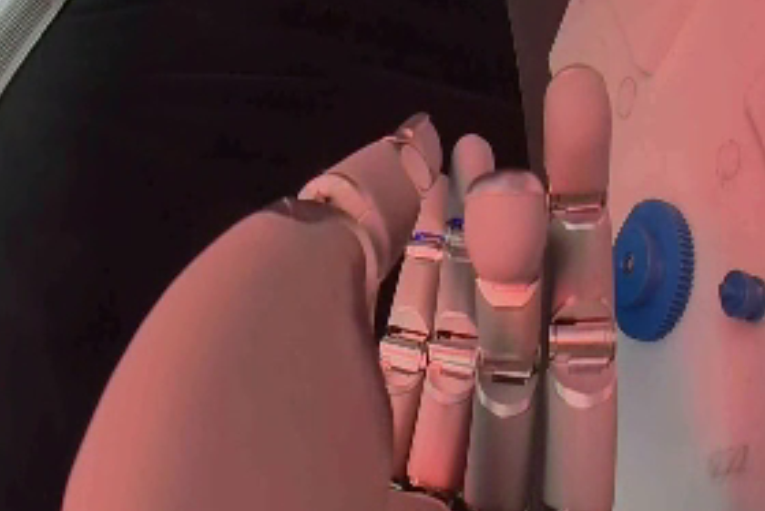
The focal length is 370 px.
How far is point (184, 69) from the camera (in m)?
0.931
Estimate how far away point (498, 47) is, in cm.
87.6
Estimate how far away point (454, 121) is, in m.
0.799
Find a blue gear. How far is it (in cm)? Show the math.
Pixel: (654, 247)
Edges: (652, 200), (652, 340)
Size in the image = 340 - 200 = 140 px
Real size: about 5.7 cm
Distance = focal length * real size / size in the image = 370 * 5.7 / 140 = 15.1 cm
